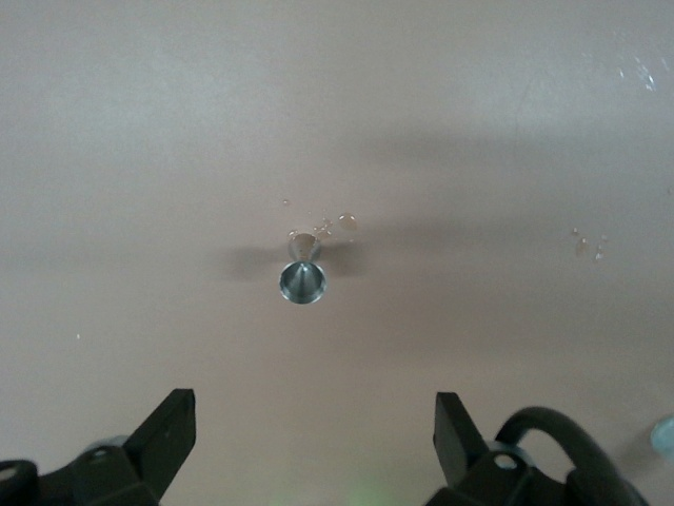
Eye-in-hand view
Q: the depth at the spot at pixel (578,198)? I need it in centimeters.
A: 52.7 centimeters.
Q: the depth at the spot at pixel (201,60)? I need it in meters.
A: The depth is 0.450 meters.
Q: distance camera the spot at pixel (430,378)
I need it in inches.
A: 23.6 inches from the camera.
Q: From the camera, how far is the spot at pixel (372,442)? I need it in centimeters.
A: The depth is 62.9 centimeters.
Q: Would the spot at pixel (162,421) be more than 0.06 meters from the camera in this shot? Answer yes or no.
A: yes
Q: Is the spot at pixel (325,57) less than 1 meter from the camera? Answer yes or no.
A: yes
